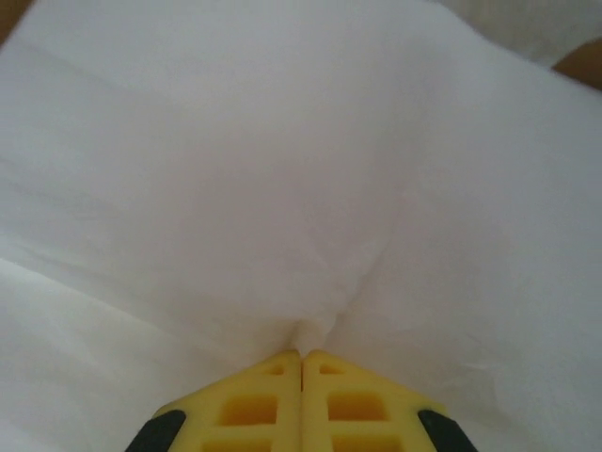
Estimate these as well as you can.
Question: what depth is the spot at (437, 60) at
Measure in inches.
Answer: Its depth is about 4.2in.

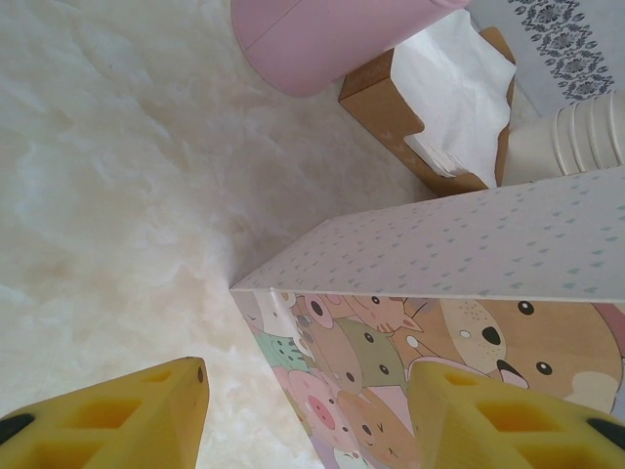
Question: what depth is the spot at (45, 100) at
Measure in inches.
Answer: Its depth is about 8.1in.

